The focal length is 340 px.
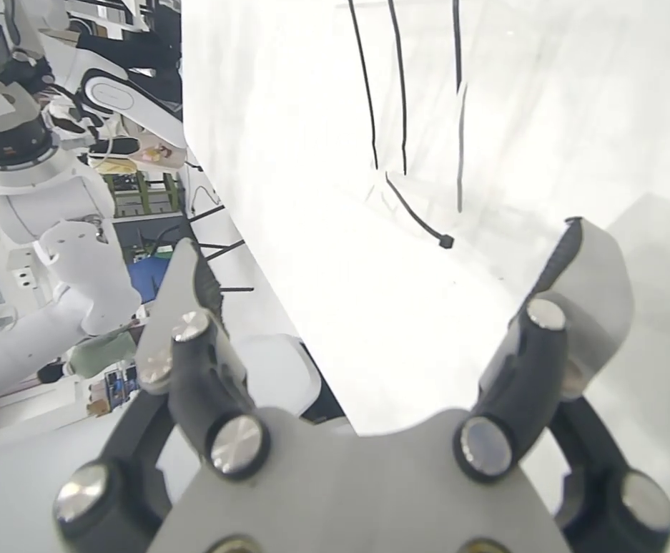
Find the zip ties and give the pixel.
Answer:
(402, 78)

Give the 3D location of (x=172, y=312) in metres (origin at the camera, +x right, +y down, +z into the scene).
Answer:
(-0.044, 0.009, 0.099)

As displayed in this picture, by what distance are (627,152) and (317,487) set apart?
0.451 ft

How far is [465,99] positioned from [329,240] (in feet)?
0.524

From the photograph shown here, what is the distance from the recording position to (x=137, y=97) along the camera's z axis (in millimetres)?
1510

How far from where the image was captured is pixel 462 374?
18.8cm

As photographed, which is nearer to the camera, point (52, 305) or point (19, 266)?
point (52, 305)

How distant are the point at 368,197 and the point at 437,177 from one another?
2.43 inches

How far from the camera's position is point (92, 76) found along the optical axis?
1386 millimetres

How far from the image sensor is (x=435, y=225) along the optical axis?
0.177 meters

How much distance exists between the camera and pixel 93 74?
138.4 cm

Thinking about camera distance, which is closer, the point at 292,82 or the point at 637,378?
the point at 637,378

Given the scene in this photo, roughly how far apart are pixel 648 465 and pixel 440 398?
0.334ft

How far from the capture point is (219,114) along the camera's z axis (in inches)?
17.84

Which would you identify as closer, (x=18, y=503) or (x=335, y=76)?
(x=335, y=76)

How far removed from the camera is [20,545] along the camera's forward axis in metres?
0.390

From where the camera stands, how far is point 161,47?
223.7 cm

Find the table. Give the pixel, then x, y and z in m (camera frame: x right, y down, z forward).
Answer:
(282, 78), at (-0.047, -0.190, 0.286)

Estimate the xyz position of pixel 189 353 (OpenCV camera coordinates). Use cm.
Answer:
(-3.2, 1.7, 8.3)
